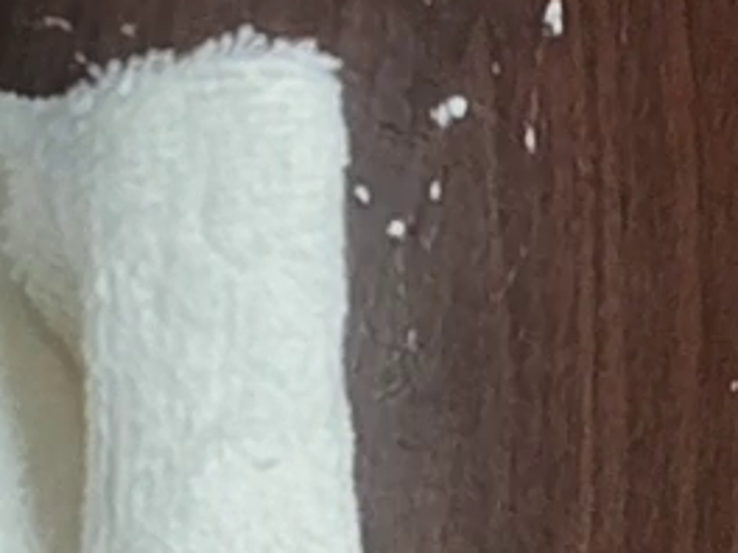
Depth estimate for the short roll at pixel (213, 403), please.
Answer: 7.6 cm.
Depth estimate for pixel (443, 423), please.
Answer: 13.6 cm.
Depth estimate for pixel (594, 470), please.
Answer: 15.1 cm.
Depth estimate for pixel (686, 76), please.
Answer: 17.9 cm.
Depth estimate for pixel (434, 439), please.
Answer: 13.5 cm.
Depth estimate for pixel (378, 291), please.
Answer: 13.3 cm.
